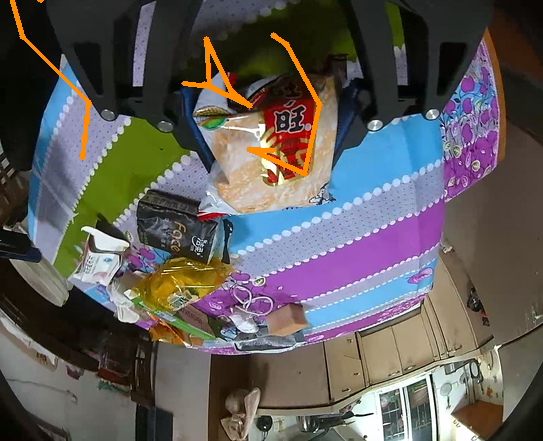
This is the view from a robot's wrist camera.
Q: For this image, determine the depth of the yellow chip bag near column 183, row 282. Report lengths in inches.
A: 6.5 inches
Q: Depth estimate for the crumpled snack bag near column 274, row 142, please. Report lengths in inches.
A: 3.1 inches
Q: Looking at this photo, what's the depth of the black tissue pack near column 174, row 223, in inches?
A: 5.2 inches
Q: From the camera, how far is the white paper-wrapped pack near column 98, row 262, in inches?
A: 6.6 inches
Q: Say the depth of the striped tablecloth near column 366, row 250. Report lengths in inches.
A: 7.4 inches
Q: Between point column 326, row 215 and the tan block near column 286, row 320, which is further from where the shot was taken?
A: the tan block near column 286, row 320
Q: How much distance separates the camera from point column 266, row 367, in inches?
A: 41.5 inches
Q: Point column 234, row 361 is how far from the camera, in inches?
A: 41.6 inches
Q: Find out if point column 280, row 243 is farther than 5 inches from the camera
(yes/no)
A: yes
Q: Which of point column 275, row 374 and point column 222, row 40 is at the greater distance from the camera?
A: point column 275, row 374
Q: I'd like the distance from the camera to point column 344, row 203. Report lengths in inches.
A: 5.9 inches
